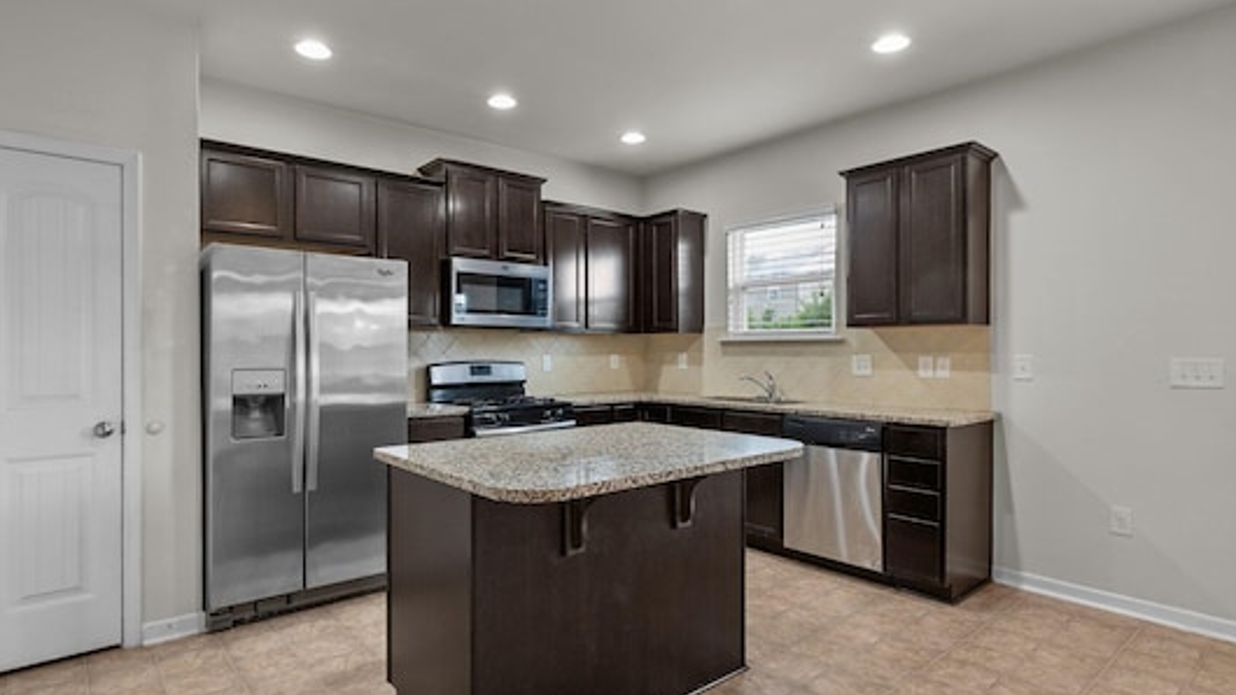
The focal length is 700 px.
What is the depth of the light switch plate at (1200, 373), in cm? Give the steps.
Endpoints: (1170, 372), (1224, 373)
Actual size: about 24.5 cm
Apparent size = sqrt((1224 - 1170)^2 + (373 - 372)^2) = 54 px
Distance = focal length * actual size / apparent size = 700 * 24.5 / 54 = 317.6 cm
